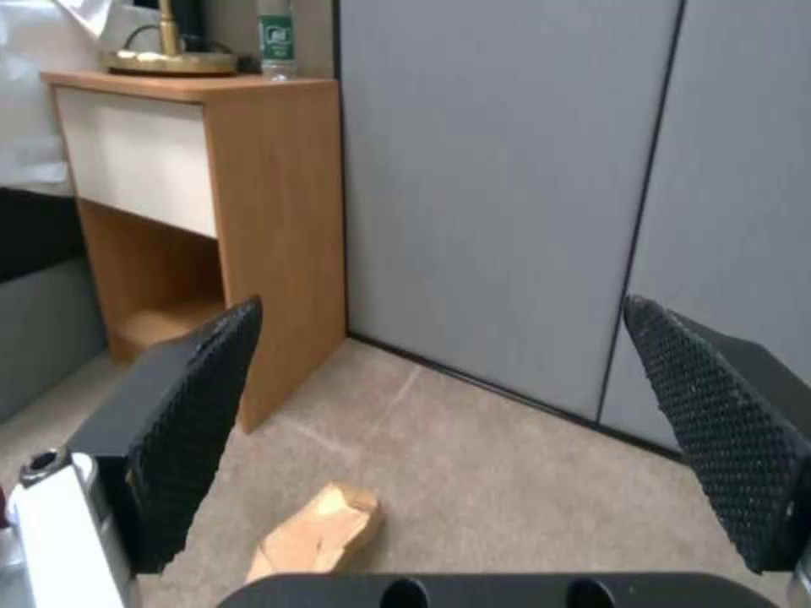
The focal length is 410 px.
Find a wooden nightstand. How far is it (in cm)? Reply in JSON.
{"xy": [206, 178], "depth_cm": 59.8}
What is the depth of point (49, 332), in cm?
78.1
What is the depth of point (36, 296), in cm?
75.2
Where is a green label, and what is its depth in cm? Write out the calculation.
Location: (274, 26)
Opposite edges: (260, 38), (292, 37)
Size in pixels = sqrt((292 - 260)^2 + (38 - 37)^2) = 32 px
Physical size ≈ 5.4 cm
Distance from the camera = focal length * physical size / size in pixels = 410 * 5.4 / 32 = 69.2 cm
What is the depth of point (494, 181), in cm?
72.8
